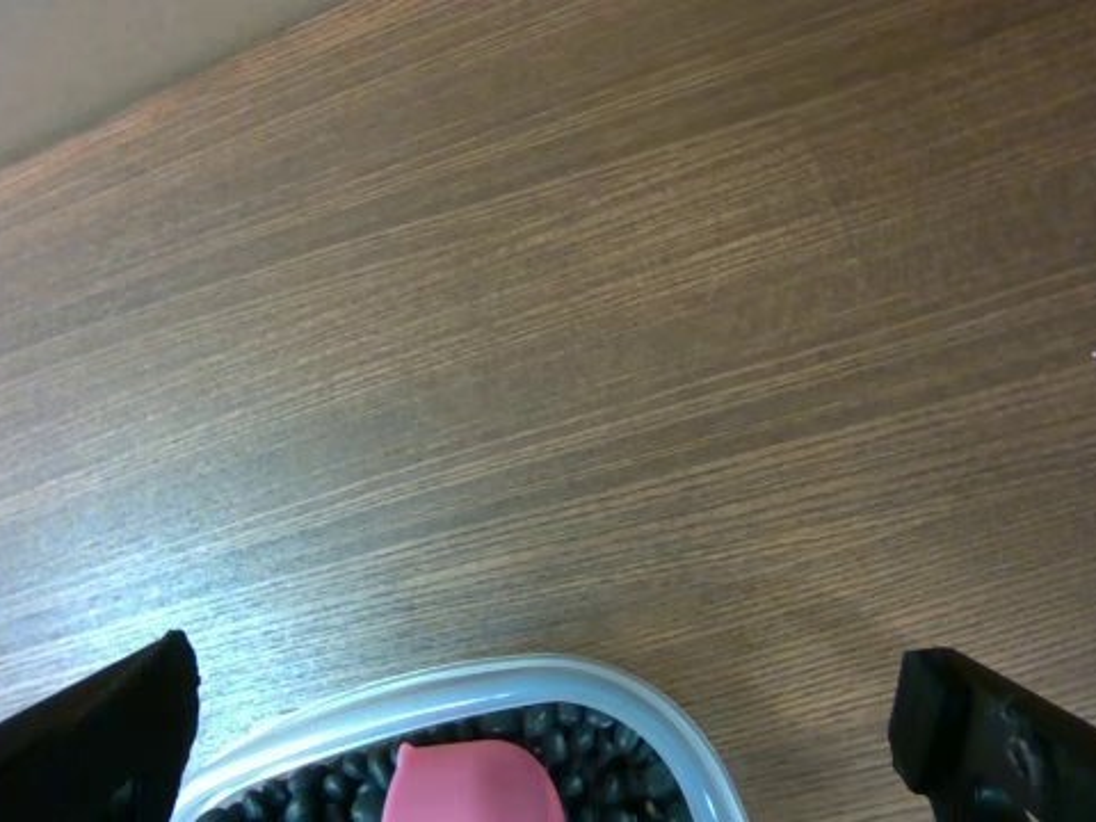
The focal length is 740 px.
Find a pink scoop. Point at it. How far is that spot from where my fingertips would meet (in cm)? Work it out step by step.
Where the fingertips would meet: pixel (555, 681), depth ≈ 9.5 cm
Pink scoop: pixel (469, 779), depth ≈ 18.4 cm
Forward = object depth - fingertip depth = 18.4 - 9.5 = 8.9 cm
Right of the fingertips ≈ -2.2 cm
Down from the fingertips ≈ 5.8 cm
Straight-line distance = √(forward² + right² + down²) = √(8.9² + (-2.2)² + 5.8²) = 10.8 cm
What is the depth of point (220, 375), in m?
0.305
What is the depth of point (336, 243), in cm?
30.5
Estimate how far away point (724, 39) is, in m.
0.283
